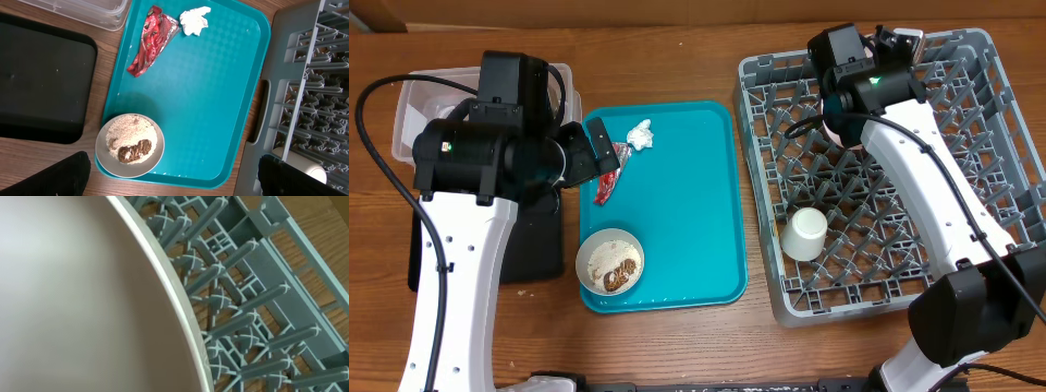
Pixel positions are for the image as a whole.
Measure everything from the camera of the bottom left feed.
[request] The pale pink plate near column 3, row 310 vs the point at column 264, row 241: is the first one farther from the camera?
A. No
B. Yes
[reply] A.
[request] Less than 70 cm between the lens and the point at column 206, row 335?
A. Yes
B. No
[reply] A.
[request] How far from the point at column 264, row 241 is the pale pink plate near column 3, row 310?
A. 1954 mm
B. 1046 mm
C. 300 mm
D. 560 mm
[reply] C.
